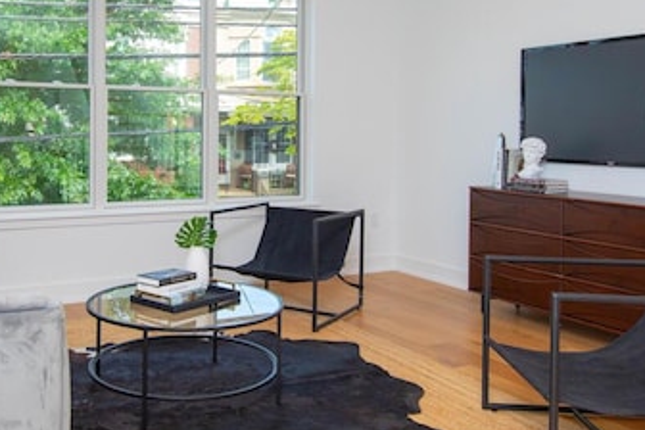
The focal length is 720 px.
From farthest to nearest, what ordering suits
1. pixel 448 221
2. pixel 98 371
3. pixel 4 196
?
pixel 448 221, pixel 4 196, pixel 98 371

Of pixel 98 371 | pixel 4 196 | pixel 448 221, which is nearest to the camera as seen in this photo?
pixel 98 371

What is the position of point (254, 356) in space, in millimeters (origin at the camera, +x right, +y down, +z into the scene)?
(-372, 744, 3922)

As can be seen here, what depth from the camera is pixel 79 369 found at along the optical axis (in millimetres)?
3536

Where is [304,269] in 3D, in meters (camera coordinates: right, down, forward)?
(-0.13, 0.34, 4.69)

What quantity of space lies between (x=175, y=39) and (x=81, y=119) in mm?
963

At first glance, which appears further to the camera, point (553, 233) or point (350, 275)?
point (350, 275)

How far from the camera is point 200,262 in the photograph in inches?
136

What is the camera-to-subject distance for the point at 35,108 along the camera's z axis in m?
4.63

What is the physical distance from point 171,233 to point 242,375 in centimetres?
189

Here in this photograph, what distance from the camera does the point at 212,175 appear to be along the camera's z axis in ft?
18.0

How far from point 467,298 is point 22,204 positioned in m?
3.22

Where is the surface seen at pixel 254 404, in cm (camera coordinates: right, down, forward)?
(-31, 82, 325)

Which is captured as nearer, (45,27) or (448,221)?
(45,27)

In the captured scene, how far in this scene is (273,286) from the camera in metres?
5.59

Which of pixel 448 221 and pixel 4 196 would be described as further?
pixel 448 221

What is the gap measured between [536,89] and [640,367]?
2.58m

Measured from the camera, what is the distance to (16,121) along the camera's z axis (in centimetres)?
457

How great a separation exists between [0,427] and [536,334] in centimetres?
341

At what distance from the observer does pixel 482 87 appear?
558 cm

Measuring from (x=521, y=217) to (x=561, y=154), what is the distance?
0.57m

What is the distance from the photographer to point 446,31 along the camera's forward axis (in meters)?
5.83

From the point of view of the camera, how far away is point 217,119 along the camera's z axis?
550 centimetres
